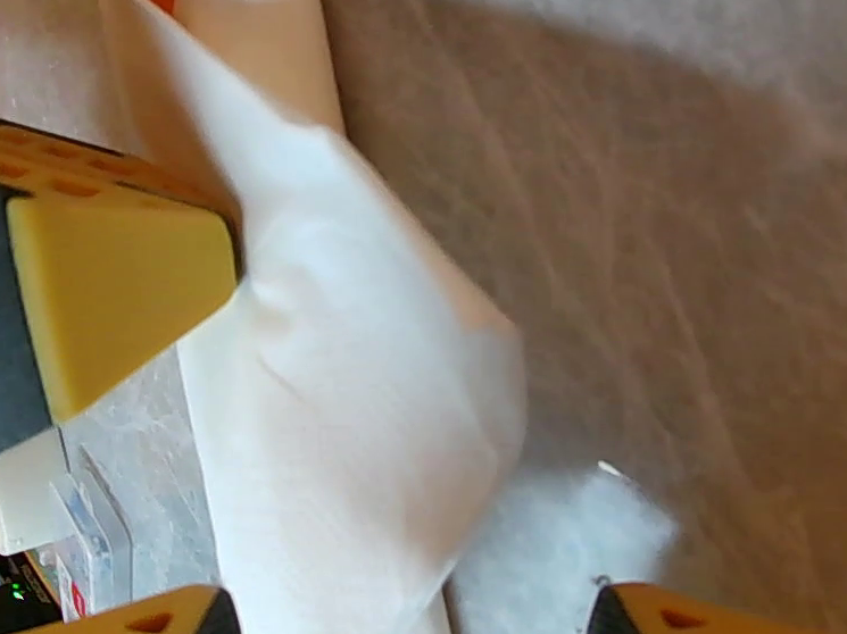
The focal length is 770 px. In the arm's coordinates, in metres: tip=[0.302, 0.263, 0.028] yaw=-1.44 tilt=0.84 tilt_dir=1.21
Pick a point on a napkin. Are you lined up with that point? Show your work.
Napkin: pixel (355, 393)
Where the gripper would land if lowered vertically: (534, 529)
Gap right in the image ≈ -0.025 m
Gap up in the image ≈ 0.020 m
Image right, in the arm's axes = (cos(yaw), sin(yaw)) = (cos(-1.44), sin(-1.44)) = (0.130, -0.991)
Image up, in the arm's axes = (-sin(yaw), cos(yaw)) = (0.991, 0.130)
Move = gap right × image right + gap up × image up = -0.025 × (0.130, -0.991) + 0.020 × (0.991, 0.130) = (0.017, 0.027) m
Target = tip + move = (0.302, 0.263) + (0.017, 0.027) = (0.319, 0.290) m
Length of the move = √(0.017² + 0.027²) = 0.032 m
Lined up (within 0.02 m)? 0.032 ≥ 0.02, so no
